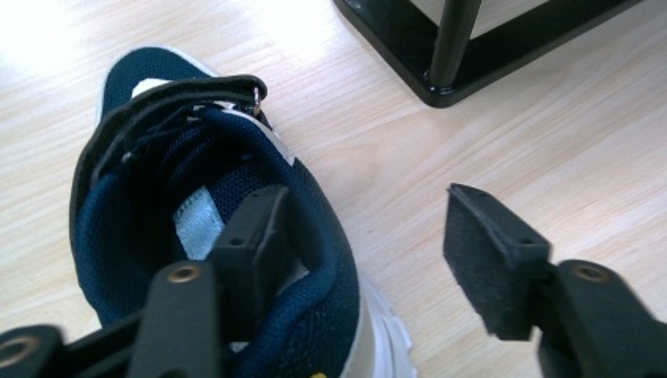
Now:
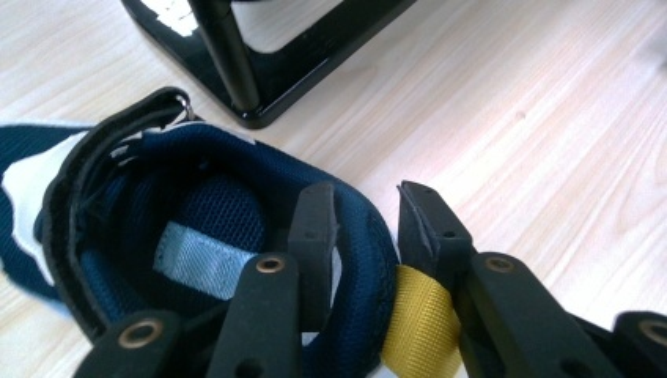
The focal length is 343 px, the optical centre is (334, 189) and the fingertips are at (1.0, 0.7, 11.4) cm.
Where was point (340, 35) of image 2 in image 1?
[537, 34]
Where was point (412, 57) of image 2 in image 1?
[607, 68]
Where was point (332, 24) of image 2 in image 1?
[533, 21]
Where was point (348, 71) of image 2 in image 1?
[536, 71]
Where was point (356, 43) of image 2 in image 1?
[551, 45]
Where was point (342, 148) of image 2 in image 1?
[524, 140]
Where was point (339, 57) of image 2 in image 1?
[530, 55]
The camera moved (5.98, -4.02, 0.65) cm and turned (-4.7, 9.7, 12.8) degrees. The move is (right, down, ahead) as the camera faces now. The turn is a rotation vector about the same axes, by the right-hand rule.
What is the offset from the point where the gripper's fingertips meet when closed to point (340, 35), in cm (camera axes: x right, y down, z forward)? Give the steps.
In image 1: (537, 34)
Lens distortion: small
With the camera's turn undone = (537, 34) rotated by (4.7, -9.7, -12.8) degrees = (433, -23)
Disparity in x = 433 - 340 = 93 px
Pixels from centre = 433 - 334 = 99 px
Depth = (focal length * move right - pixels from centre * move ahead) / disparity = (343 * 5.98 - 99 * 0.65) / 93 = (2051.14 - 64.35) / 93 = 1986.79 / 93 = 21.4 cm
Right of the camera = (x - centre x) * depth / focal length = (340 - 334) * 21.4 / 343 = 0.4 cm
Down from the camera = (y - centre y) * depth / focal length = (35 - 189) * 21.4 / 343 = -9.6 cm
Offset = (right, down, depth) - fingertips = (0.4, -9.6, 21.4) - (1.0, 0.7, 11.4) = (-0.6, -10.3, 10.0) cm
Would the fingertips close on that exact spot? no
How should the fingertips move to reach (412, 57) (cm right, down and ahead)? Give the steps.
In image 1: (607, 68)
Lens distortion: small
With the camera's turn undone = (607, 68) rotated by (4.7, -9.7, -12.8) degrees = (498, 2)
Disparity in x = 498 - 412 = 86 px
Pixels from centre = 498 - 334 = 164 px
Depth = (focal length * move right - pixels from centre * move ahead) / disparity = (343 * 5.98 - 164 * 0.65) / 86 = (2051.14 - 106.6) / 86 = 1944.54 / 86 = 22.6 cm
Right of the camera = (x - centre x) * depth / focal length = (412 - 334) * 22.6 / 343 = 5.1 cm
Down from the camera = (y - centre y) * depth / focal length = (57 - 189) * 22.6 / 343 = -8.7 cm
Offset = (right, down, depth) - fingertips = (5.1, -8.7, 22.6) - (1.0, 0.7, 11.4) = (4.1, -9.4, 11.2) cm
Would the fingertips close on that exact spot? no
